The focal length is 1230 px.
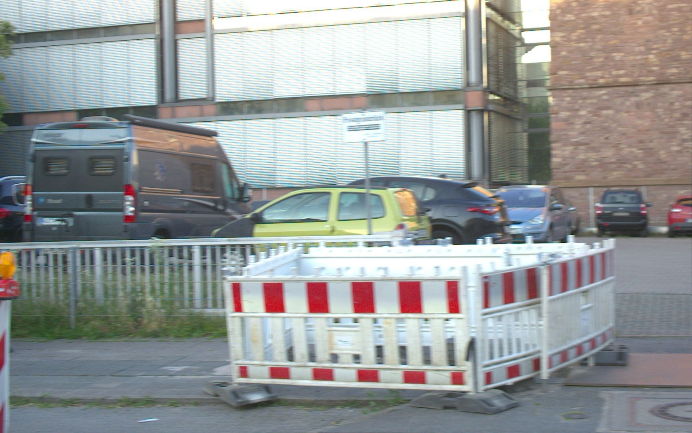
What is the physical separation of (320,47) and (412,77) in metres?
4.30

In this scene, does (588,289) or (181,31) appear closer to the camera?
(588,289)

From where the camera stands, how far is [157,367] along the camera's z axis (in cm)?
1256

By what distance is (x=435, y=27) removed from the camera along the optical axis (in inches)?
2024

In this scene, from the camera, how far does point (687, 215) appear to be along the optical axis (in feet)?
132

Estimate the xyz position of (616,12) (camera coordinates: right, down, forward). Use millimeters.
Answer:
(10899, -7919, 49387)

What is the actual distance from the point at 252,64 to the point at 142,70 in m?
5.37

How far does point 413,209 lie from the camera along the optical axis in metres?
18.2

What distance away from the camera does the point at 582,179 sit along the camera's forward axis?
49.8m

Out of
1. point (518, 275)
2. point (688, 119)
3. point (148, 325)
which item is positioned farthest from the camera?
point (688, 119)

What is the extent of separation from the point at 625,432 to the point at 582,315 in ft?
6.07

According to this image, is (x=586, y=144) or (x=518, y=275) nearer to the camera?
(x=518, y=275)

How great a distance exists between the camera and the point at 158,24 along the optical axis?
183 ft

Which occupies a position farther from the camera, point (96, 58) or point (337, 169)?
point (96, 58)

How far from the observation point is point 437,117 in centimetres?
5145

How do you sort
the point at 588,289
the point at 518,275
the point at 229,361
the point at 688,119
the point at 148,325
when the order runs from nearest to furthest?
1. the point at 518,275
2. the point at 588,289
3. the point at 229,361
4. the point at 148,325
5. the point at 688,119

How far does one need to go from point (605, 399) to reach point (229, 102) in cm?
4574

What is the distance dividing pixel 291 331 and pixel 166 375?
1289mm

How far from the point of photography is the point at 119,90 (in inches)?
2217

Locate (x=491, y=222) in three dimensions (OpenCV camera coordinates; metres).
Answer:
(2.40, 0.17, 20.10)

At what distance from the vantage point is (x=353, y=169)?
173 feet

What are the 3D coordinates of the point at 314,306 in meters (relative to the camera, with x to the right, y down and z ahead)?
(-0.24, 0.76, 9.96)

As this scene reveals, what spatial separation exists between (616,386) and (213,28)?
155ft
